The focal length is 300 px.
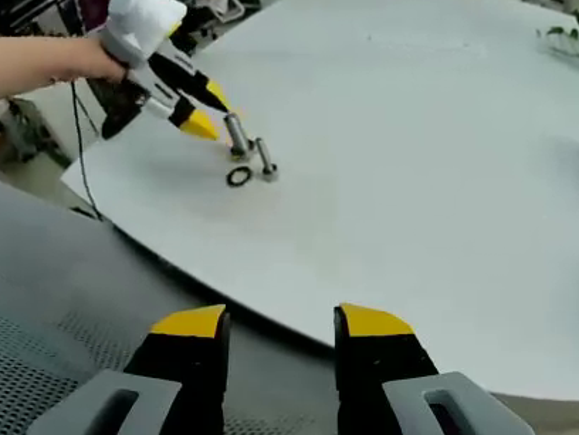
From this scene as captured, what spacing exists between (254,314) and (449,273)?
7.35 inches

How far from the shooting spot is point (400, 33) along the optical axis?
1.830ft

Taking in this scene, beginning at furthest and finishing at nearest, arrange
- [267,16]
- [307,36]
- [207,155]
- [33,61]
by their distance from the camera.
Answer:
[267,16] > [307,36] > [207,155] > [33,61]

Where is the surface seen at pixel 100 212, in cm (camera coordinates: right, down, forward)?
(-29.9, 0.1, 40.9)

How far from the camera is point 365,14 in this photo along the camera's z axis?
671 mm

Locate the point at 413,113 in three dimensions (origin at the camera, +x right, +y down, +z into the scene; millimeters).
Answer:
(180, -142, 383)

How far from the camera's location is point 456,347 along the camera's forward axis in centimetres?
20.6

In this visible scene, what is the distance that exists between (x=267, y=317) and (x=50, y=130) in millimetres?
2223

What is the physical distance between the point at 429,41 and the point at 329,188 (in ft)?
1.485

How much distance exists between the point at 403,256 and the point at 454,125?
213 mm

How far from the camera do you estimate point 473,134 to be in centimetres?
33.4

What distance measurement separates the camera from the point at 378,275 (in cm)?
26.5

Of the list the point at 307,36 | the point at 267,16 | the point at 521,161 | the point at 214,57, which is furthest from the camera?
the point at 267,16

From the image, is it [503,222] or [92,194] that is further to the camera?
[92,194]

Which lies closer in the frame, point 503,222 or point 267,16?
point 503,222

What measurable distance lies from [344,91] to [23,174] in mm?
3645

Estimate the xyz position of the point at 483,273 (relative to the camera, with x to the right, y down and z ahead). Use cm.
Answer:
(18.0, 5.8, 23.5)

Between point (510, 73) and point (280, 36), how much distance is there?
565mm

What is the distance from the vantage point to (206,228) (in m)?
0.343

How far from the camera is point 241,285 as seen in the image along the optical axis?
0.290m

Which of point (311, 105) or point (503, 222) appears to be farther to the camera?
point (311, 105)

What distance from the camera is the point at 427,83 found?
1.383 feet

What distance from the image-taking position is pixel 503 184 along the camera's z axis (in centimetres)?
28.1
